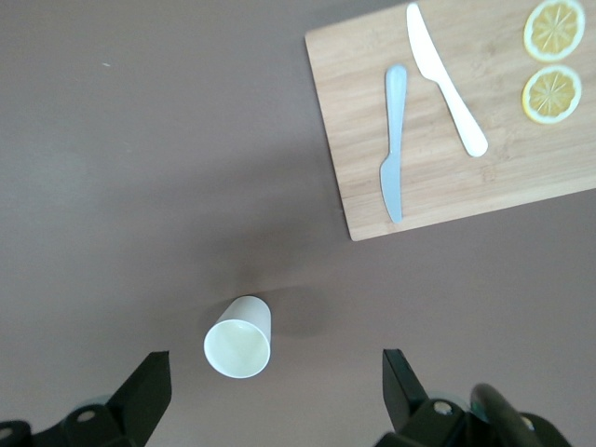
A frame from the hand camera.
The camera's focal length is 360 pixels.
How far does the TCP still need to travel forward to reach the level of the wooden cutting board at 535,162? 253 millimetres
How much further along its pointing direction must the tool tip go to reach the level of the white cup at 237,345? 265 millimetres
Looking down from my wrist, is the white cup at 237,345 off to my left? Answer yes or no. yes
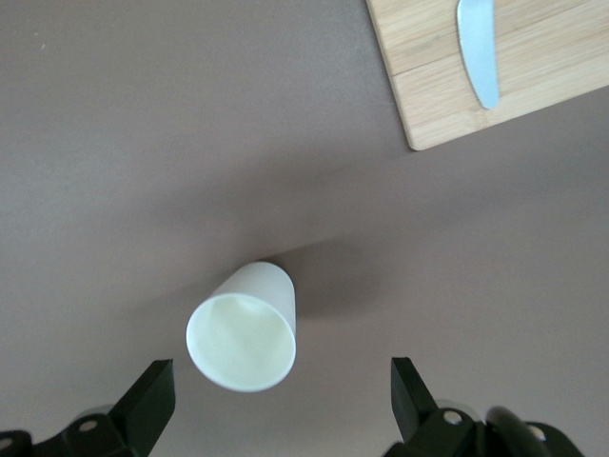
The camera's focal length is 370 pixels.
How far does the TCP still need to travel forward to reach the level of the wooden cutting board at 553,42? 96 millimetres
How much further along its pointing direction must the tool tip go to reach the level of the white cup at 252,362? 104 millimetres
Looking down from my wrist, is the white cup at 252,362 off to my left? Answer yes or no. yes
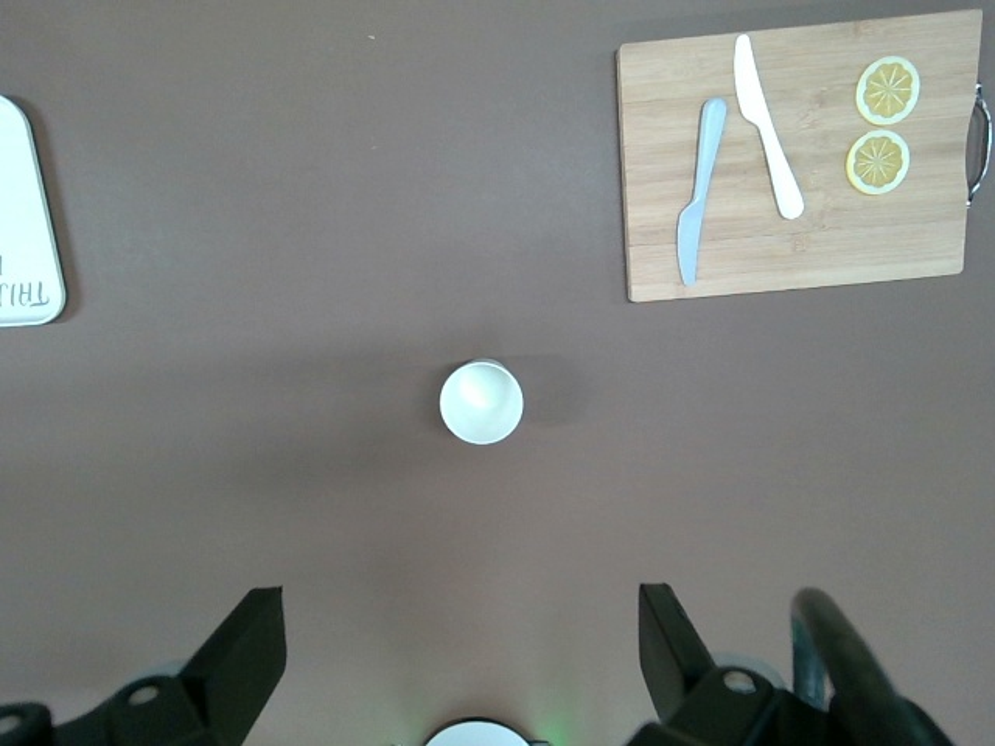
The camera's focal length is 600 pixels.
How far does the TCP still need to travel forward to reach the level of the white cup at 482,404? 418 millimetres
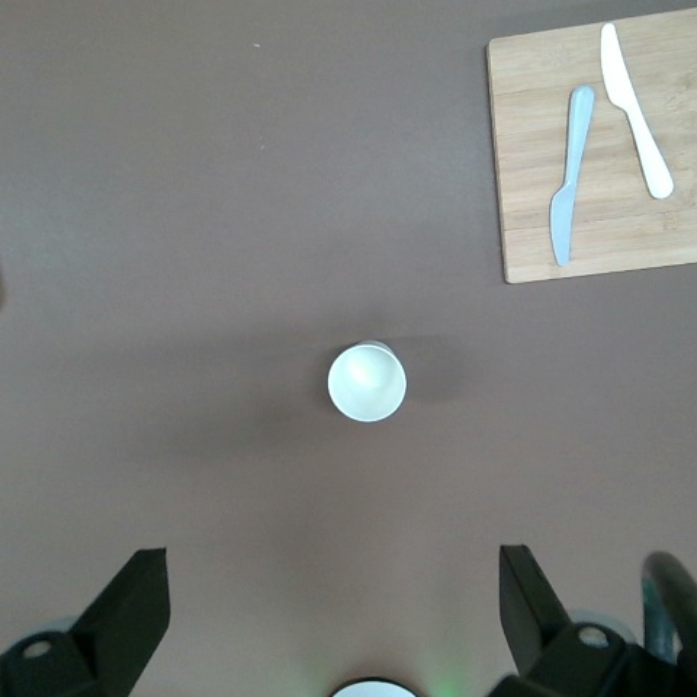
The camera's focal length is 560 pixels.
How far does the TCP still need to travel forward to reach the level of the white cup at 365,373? 416 millimetres
